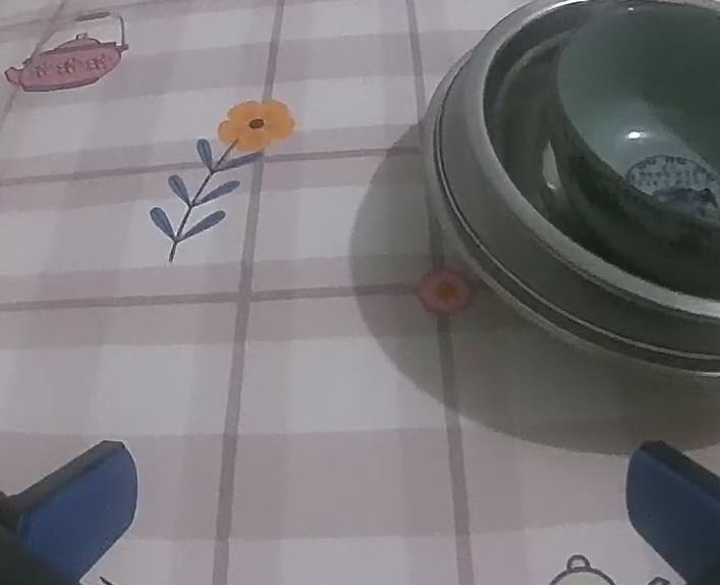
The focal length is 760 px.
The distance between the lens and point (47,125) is 0.365 metres.
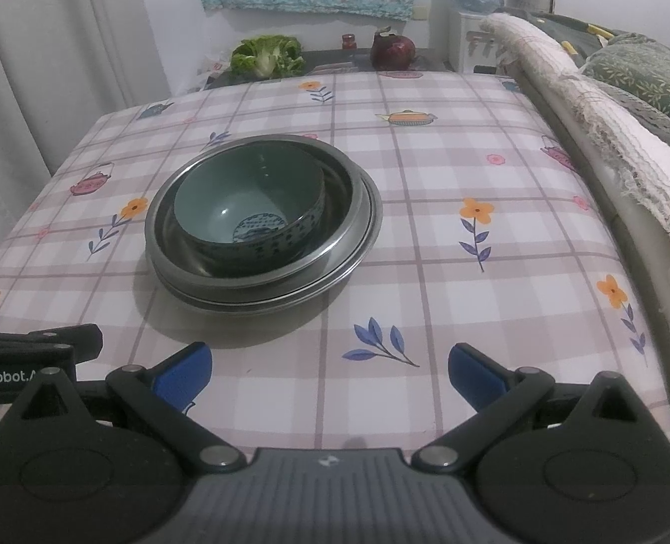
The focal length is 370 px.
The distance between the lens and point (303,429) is 0.215 metres.
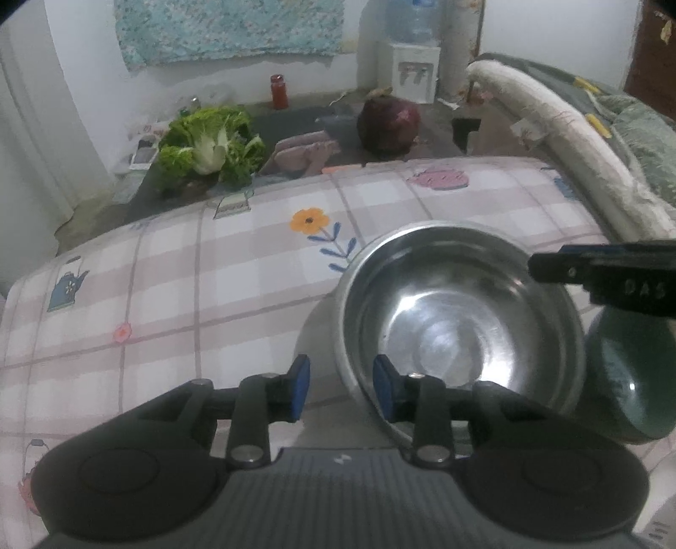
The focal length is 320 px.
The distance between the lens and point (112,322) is 0.232 metres.
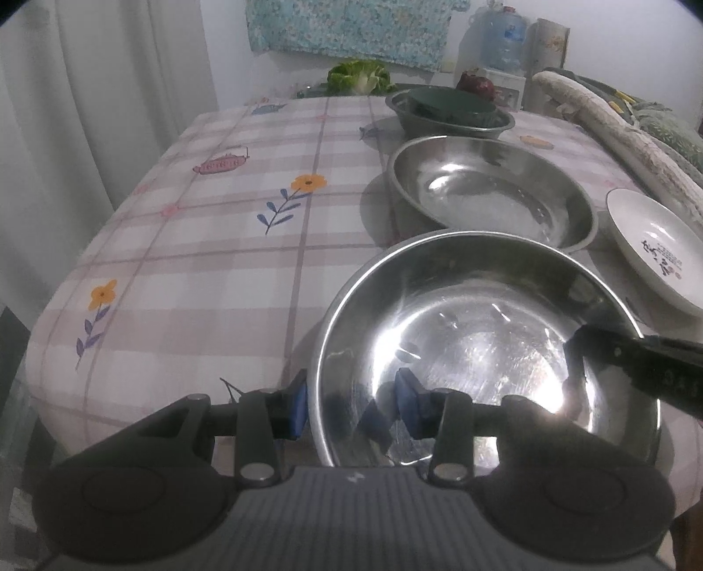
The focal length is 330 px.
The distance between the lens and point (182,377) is 0.175 metres.
